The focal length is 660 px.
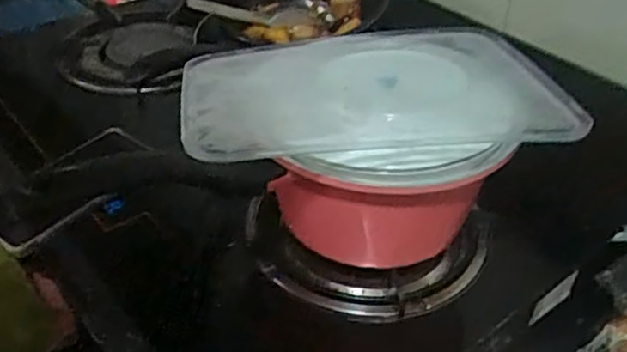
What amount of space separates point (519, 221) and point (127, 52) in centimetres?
52.8

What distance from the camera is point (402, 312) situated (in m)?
0.499

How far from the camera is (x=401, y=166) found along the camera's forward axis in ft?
1.342

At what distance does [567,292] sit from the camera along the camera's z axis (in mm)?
569

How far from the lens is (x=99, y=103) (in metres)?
0.790

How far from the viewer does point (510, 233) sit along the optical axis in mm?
534

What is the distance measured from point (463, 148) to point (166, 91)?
0.400 meters

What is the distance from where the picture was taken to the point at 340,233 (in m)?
0.477

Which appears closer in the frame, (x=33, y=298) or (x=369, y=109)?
(x=369, y=109)

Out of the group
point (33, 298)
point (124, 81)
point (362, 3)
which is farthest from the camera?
point (124, 81)

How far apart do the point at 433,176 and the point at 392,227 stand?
66mm

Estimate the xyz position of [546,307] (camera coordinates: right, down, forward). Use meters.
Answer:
(0.199, 0.112, 0.563)

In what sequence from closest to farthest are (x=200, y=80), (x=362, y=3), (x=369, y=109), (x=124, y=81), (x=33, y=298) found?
(x=369, y=109)
(x=200, y=80)
(x=33, y=298)
(x=362, y=3)
(x=124, y=81)

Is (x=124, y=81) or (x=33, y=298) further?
(x=124, y=81)

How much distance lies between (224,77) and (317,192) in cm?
12.5

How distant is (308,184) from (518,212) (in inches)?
7.66

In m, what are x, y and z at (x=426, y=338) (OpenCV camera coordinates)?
(0.092, 0.132, 0.536)

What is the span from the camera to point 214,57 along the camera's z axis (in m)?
0.524

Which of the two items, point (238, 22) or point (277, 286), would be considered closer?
point (277, 286)

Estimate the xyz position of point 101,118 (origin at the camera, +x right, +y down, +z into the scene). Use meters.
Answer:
(-0.259, -0.070, 0.806)

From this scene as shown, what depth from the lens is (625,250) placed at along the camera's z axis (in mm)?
544

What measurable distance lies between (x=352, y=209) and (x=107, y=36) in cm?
53.3

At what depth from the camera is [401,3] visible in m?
0.632
